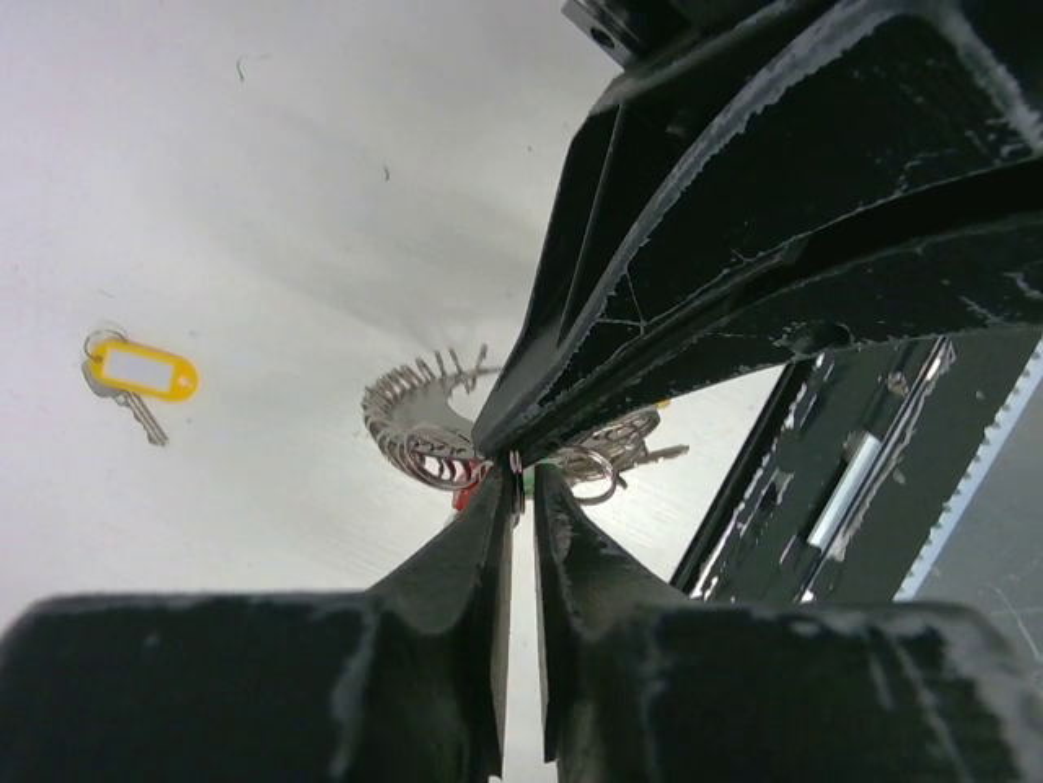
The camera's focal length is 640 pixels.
Any idea how wide the yellow tag at 136,367 is?

0.9 in

Please report the distance between the lens and the yellow tag at 136,367.

11.9 in

